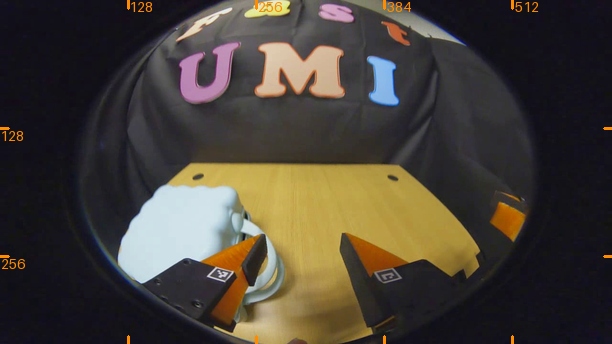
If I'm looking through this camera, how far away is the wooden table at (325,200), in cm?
43.9 centimeters
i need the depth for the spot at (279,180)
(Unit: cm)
53.3 centimeters
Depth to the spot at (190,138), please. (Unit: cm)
52.7 centimeters
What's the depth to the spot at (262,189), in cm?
47.8 centimeters
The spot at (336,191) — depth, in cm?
48.5 centimeters
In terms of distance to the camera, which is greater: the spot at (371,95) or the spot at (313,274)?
The spot at (371,95)
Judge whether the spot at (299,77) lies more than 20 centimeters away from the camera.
Yes
